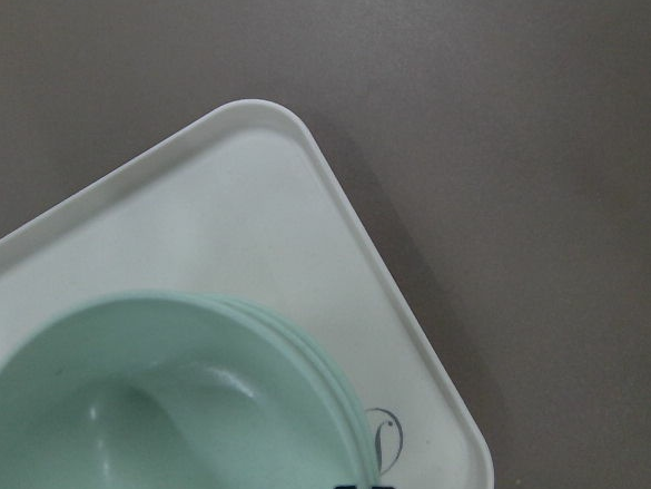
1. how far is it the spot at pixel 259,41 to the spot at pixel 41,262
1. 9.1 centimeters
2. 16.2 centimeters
2. 16.2 centimeters
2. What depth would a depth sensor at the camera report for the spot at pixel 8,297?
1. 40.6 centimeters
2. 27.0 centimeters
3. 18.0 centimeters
2. 27.0 centimeters
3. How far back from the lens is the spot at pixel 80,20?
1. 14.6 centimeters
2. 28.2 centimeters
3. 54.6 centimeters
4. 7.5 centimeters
2. 28.2 centimeters
